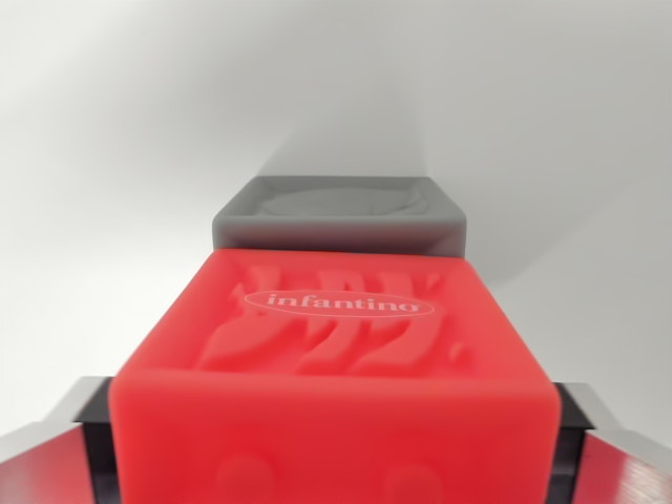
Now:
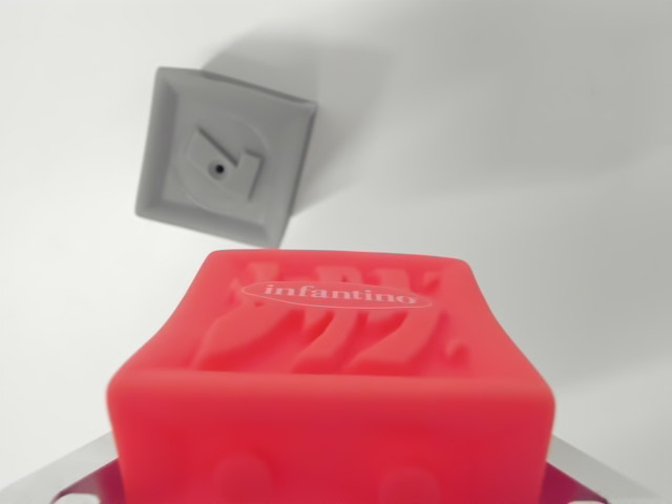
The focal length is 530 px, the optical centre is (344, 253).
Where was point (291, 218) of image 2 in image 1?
hidden
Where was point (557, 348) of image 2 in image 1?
out of view
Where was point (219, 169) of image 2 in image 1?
hidden
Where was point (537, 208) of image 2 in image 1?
out of view
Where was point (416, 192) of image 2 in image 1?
[597, 262]
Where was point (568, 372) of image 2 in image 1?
out of view
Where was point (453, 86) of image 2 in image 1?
[626, 102]
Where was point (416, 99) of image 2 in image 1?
[573, 134]
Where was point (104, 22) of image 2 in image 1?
[113, 148]
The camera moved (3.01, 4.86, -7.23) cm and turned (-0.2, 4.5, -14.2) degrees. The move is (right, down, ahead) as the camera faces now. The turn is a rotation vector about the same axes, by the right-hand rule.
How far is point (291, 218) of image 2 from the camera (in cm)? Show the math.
In image 1: hidden, so can't triangulate
Estimated depth ≈ 25.2 cm
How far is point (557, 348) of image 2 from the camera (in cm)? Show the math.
In image 1: out of view, so can't triangulate
Estimated depth ≈ 26.9 cm
